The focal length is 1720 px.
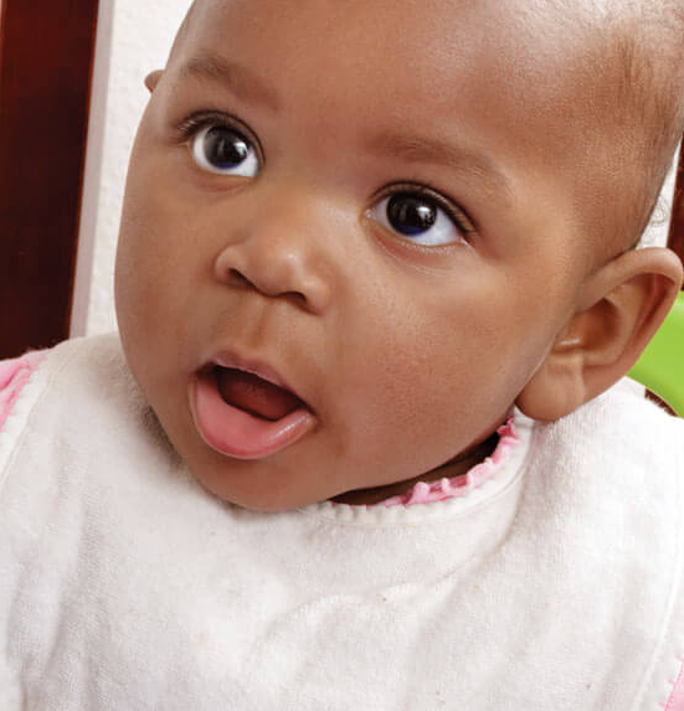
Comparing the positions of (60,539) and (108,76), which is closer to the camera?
(60,539)

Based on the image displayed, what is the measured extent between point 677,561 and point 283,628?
156mm

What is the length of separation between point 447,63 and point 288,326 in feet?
0.34

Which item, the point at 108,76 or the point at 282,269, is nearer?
the point at 282,269

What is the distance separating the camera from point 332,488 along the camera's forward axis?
25.4 inches

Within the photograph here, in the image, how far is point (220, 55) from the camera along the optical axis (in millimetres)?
616

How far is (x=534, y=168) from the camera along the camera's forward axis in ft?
2.03

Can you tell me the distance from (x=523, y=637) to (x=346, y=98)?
0.73ft

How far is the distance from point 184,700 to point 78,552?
75mm

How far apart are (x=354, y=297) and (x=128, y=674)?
18 centimetres

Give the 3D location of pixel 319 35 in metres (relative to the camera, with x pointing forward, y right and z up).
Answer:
(0.60, -0.01, 0.11)

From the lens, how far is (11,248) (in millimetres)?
892

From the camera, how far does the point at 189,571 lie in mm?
667

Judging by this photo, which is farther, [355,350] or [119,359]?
[119,359]

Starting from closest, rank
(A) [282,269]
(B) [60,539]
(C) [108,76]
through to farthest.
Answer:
(A) [282,269], (B) [60,539], (C) [108,76]

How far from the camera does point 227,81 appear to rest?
611 millimetres

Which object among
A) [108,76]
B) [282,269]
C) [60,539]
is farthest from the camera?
[108,76]

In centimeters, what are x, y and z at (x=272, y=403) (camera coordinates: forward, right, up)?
(61, -2, -2)

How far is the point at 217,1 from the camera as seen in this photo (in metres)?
0.64

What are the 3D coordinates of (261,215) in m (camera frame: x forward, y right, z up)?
(0.59, -0.03, 0.05)

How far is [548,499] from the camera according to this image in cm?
69

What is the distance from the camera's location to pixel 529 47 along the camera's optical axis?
0.61m

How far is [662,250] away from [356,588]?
0.18m
